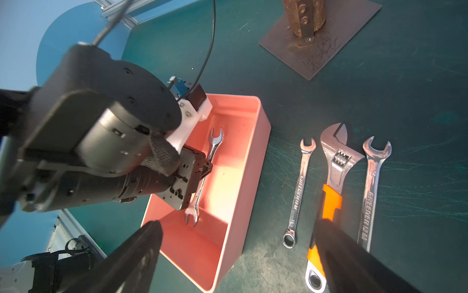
1. Is the gripper's aim off the silver open-ended wrench at (215, 142) by no more than 0.05 m? Answer in JSON.
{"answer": false}
2. Which is nearer to the fingers' tips: the small combination wrench at (300, 188) or the larger wrench at (372, 183)? Answer in JSON.
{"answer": "small combination wrench"}
3. Are the gripper fingertips closer than 0.27 m to the orange-handled adjustable wrench at (334, 177)? Answer in JSON.
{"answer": true}
